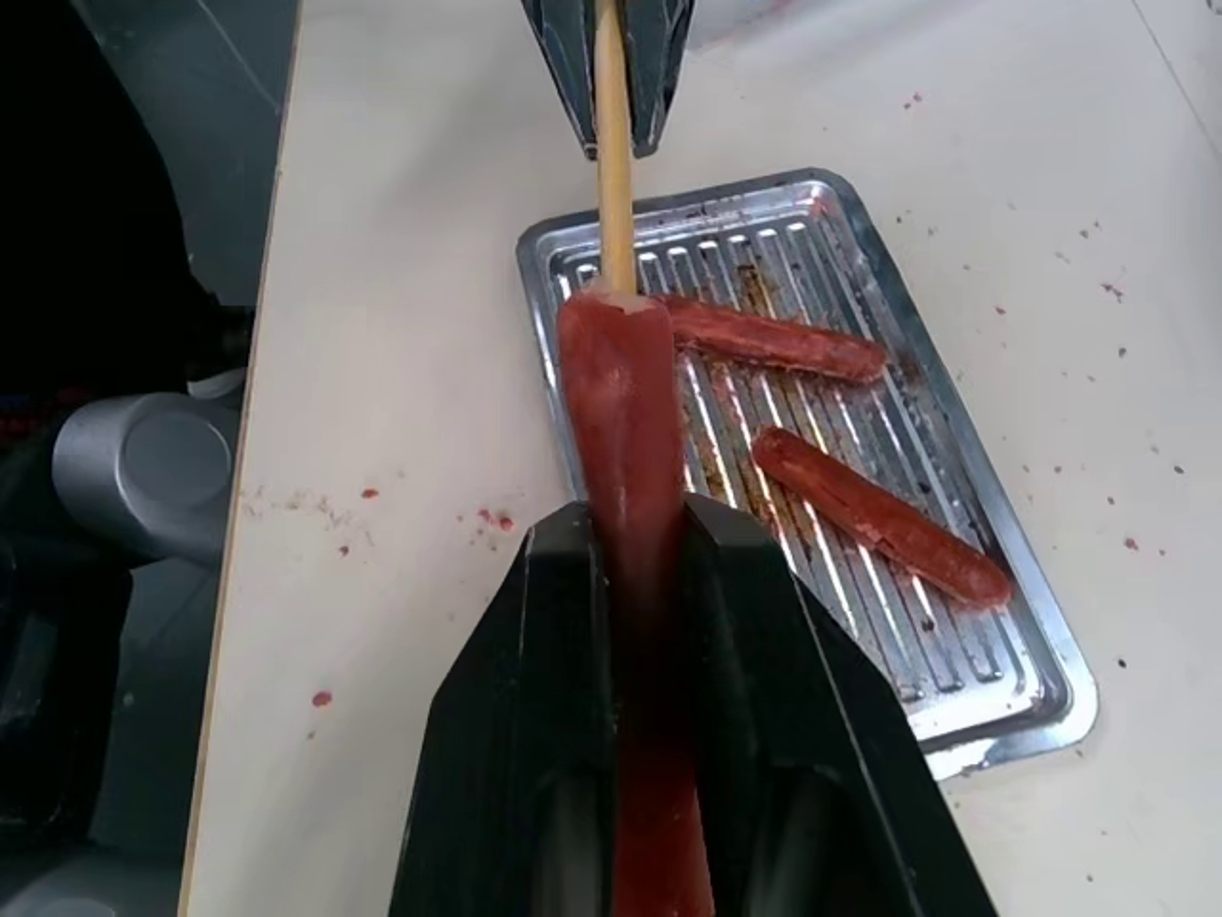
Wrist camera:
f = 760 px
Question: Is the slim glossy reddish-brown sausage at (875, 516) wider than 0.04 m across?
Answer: no

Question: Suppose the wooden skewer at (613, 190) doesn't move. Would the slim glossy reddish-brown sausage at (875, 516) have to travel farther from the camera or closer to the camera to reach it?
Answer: closer

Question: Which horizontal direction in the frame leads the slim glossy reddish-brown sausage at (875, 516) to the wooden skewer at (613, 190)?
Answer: left

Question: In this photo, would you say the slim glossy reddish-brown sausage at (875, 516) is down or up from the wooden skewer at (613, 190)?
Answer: down

